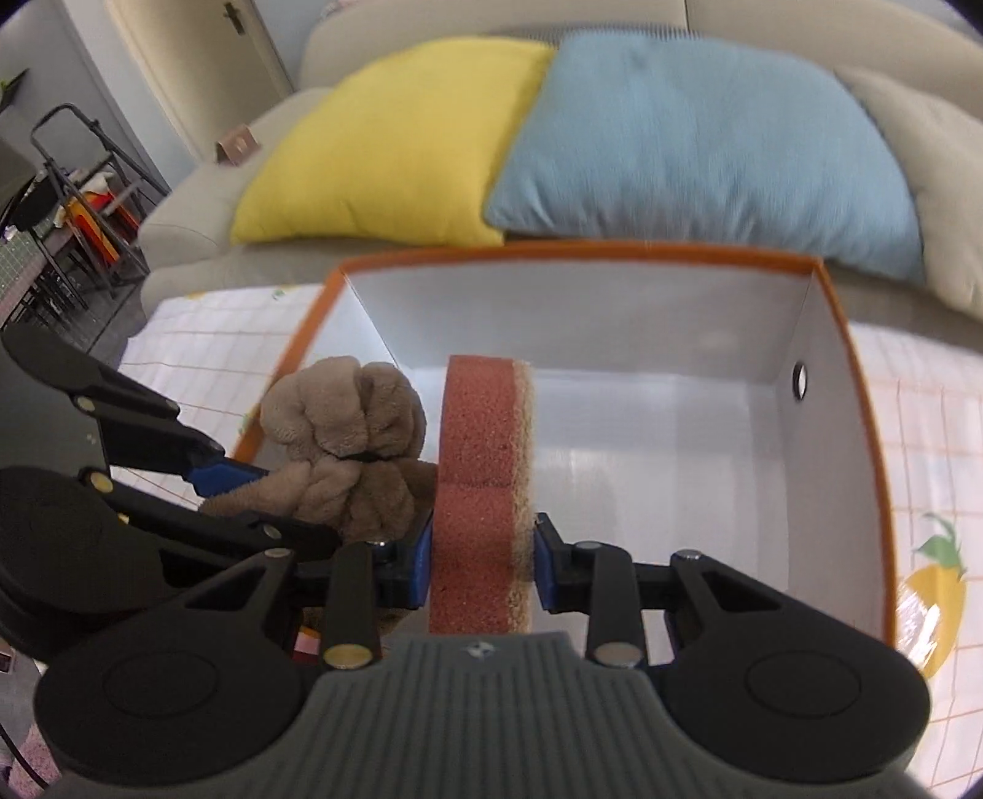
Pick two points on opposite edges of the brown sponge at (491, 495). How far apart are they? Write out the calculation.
Actual size ≈ 2.7 cm
Edge pixels: (437, 494), (528, 497)
Size in the image = √((528 − 437)² + (497 − 494)²) = 91 px
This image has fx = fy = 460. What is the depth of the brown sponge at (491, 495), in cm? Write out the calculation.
Distance = focal length × actual size ÷ size in the image = 460 × 2.7 ÷ 91 = 13.6 cm
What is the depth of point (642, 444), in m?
0.281
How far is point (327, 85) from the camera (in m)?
0.918
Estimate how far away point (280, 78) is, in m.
2.052
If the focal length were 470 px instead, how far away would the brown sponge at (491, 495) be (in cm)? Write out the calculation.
Distance = focal length × actual size ÷ size in the image = 470 × 2.7 ÷ 91 = 13.9 cm
